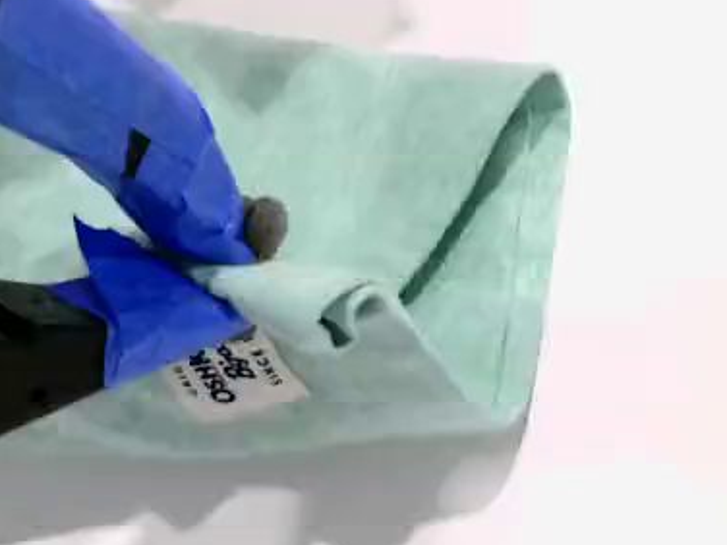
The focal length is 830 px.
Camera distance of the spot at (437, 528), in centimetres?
13.4 cm

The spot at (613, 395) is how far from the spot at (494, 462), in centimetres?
2.3 cm

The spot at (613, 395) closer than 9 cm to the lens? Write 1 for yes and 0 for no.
0

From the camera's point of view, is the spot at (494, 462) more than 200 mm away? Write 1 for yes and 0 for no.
0

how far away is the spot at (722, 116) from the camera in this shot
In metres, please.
0.148 m

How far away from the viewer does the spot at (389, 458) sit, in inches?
5.5 in

